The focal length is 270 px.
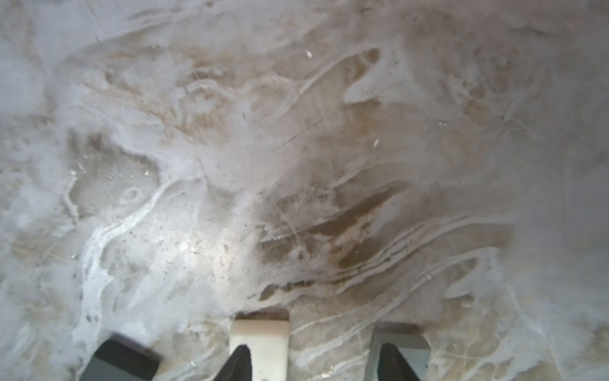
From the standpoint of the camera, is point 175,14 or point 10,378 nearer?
point 175,14

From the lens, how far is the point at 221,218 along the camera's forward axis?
113 millimetres

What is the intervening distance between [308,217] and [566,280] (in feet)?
0.413

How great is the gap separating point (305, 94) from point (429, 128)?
0.051 meters

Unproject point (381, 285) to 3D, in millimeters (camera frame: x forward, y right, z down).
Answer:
(120, 35, 40)

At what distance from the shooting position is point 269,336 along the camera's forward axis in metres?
0.116

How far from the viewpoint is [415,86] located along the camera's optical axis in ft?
0.350

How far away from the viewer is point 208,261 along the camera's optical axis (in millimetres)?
116

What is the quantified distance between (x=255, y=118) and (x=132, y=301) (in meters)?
0.088

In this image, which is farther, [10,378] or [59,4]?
[10,378]

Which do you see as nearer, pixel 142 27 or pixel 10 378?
pixel 142 27

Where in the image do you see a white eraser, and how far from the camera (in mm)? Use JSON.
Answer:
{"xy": [270, 366], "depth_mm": 117}

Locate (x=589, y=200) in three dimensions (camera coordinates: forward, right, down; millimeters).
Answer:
(117, 127, 4)

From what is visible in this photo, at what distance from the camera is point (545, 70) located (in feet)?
0.351

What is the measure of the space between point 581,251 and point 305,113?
0.458ft

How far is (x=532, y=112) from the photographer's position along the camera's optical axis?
0.360ft

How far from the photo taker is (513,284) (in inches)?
4.82

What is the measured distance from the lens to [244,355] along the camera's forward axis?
0.288 feet
